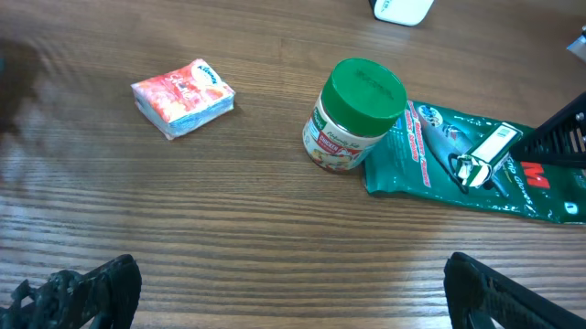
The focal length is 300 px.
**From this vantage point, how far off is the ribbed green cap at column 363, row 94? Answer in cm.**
23 centimetres

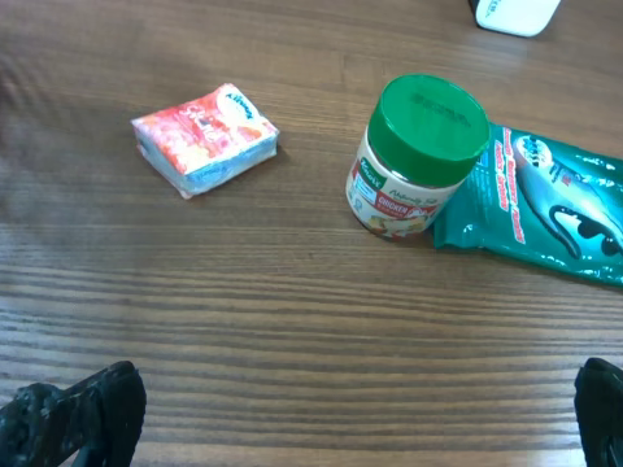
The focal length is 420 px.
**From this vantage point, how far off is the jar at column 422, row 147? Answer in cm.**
22 centimetres

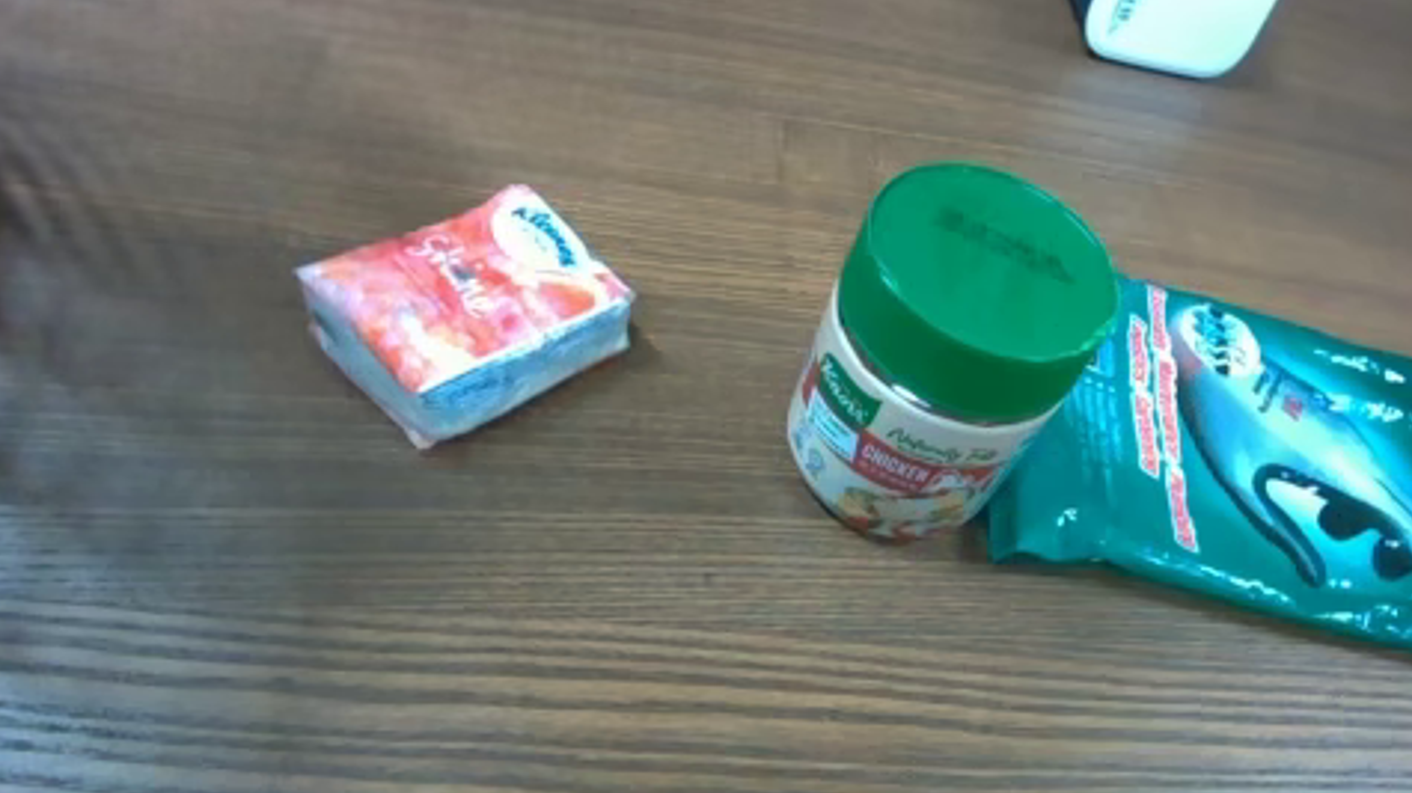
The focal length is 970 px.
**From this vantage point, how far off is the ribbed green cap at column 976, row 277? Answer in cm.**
23 centimetres

